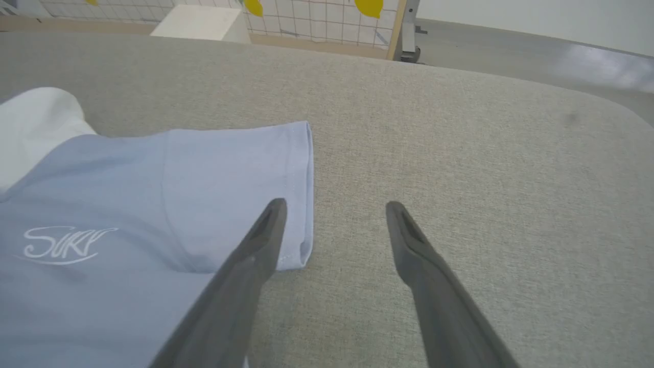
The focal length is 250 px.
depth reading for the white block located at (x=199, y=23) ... 0.728 m
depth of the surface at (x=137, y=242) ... 0.179 m
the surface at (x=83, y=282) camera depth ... 0.151 m
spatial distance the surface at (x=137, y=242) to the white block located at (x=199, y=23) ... 0.789 m
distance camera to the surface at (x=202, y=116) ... 0.244 m
